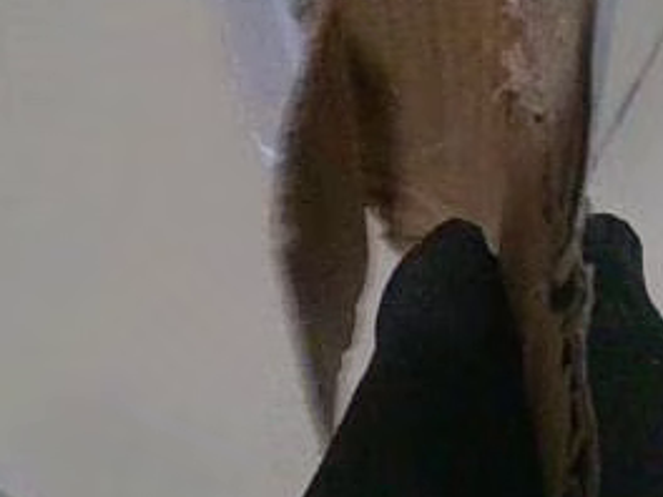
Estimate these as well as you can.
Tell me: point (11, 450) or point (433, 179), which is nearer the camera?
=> point (433, 179)
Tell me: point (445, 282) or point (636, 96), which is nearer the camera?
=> point (445, 282)
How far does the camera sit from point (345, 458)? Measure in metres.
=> 0.070
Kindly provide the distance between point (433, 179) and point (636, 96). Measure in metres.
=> 0.519
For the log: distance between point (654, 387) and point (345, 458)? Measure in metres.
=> 0.021
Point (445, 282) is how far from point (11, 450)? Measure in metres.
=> 0.679
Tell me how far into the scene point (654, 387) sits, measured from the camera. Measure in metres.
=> 0.067
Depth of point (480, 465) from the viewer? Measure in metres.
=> 0.066
